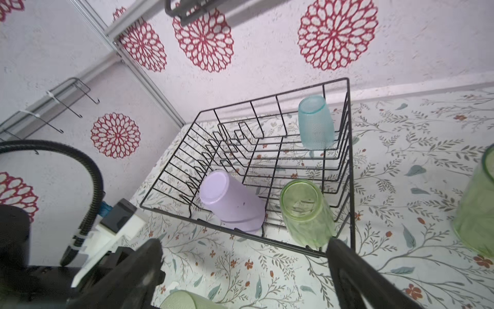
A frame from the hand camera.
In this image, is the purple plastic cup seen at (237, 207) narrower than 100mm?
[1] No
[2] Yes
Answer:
[2]
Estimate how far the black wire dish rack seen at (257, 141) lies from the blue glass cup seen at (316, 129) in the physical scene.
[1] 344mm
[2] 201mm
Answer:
[2]
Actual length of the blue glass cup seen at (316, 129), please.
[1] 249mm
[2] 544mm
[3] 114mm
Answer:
[3]
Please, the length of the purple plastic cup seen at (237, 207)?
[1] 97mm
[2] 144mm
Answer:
[2]
